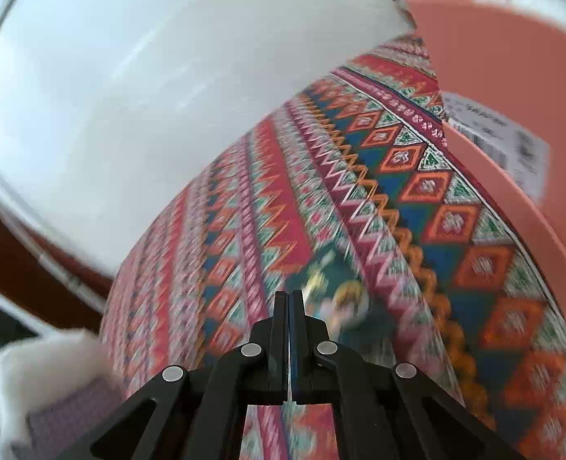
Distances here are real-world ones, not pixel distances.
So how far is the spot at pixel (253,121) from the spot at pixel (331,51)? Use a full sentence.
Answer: The distance from the spot at pixel (253,121) to the spot at pixel (331,51) is 210 millimetres.
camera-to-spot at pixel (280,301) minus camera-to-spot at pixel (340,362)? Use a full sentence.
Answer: Relative to the camera, the spot at pixel (280,301) is deeper than the spot at pixel (340,362) by 43 millimetres.
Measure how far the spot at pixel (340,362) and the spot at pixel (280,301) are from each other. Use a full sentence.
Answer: In the real scene, the spot at pixel (340,362) and the spot at pixel (280,301) are separated by 48 millimetres, point to point.
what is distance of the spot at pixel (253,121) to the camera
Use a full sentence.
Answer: The spot at pixel (253,121) is at a depth of 476 millimetres.
